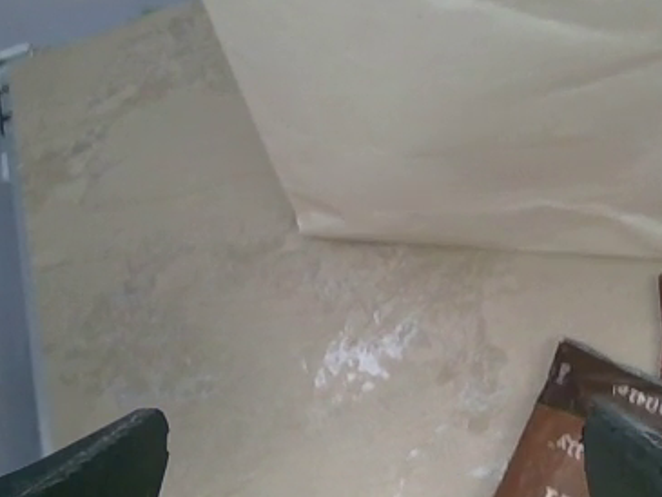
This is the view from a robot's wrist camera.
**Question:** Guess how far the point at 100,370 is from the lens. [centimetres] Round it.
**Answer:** That's 51 cm.

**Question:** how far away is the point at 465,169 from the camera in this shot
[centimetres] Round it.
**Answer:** I'd estimate 38 cm.

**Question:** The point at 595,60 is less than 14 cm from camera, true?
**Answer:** No.

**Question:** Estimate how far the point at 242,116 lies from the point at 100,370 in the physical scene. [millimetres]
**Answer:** About 215 mm.

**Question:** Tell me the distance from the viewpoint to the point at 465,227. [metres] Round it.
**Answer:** Close to 0.44 m.

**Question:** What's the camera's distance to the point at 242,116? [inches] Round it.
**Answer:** It's roughly 22 in from the lens.

